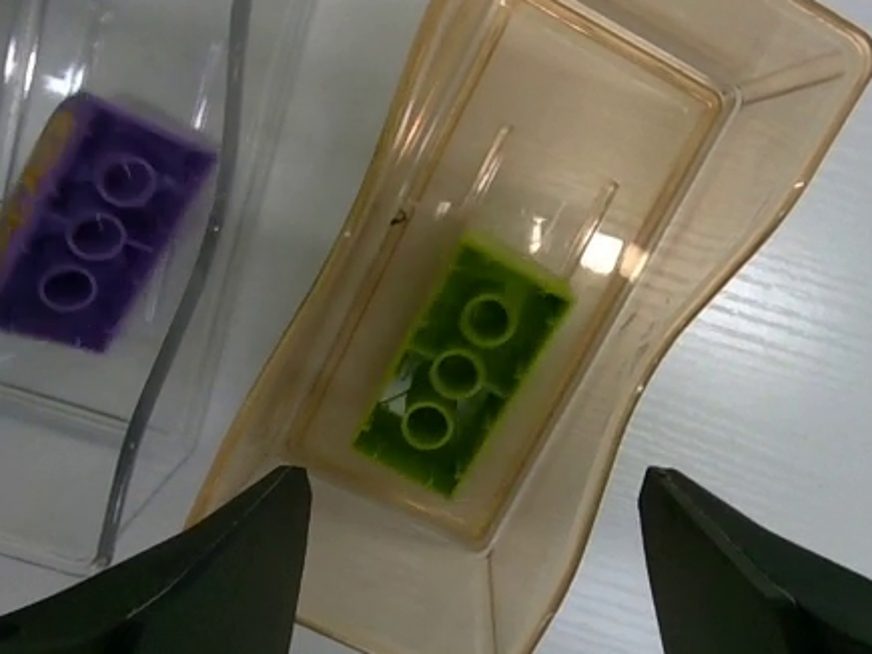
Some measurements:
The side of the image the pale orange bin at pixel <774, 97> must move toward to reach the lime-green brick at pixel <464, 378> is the left.
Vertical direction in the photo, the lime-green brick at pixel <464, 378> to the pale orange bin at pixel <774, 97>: up.
